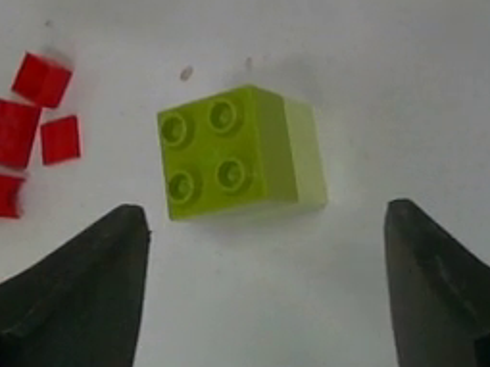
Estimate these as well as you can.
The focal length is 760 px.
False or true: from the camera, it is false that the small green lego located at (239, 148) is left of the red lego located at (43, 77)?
true
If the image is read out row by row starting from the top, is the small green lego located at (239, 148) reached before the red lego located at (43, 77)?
no
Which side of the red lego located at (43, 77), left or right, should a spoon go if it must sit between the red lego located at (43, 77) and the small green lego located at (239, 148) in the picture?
right
